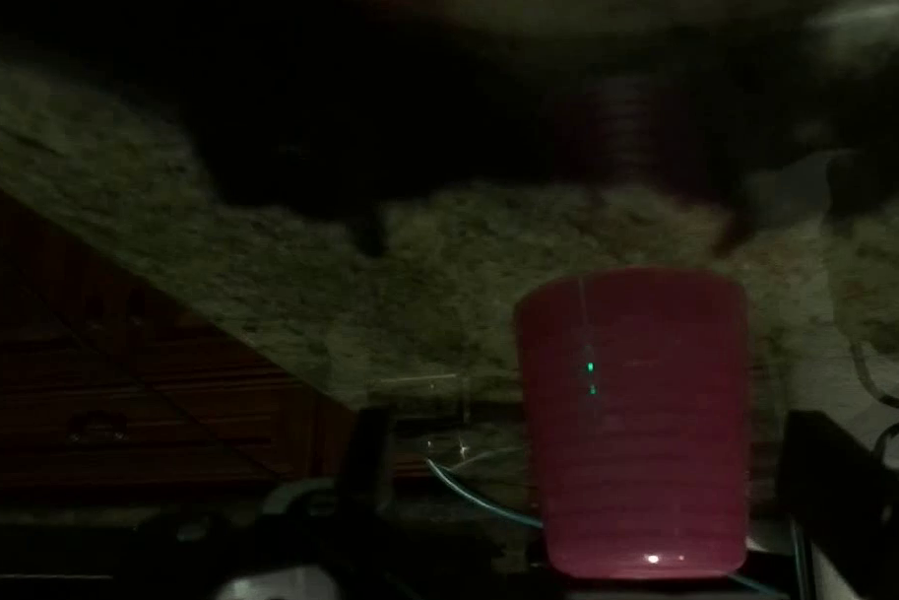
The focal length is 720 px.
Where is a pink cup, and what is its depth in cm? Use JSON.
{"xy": [637, 425], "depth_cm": 20.2}
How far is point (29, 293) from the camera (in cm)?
123.0
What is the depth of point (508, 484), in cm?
58.6
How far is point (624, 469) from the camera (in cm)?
20.1
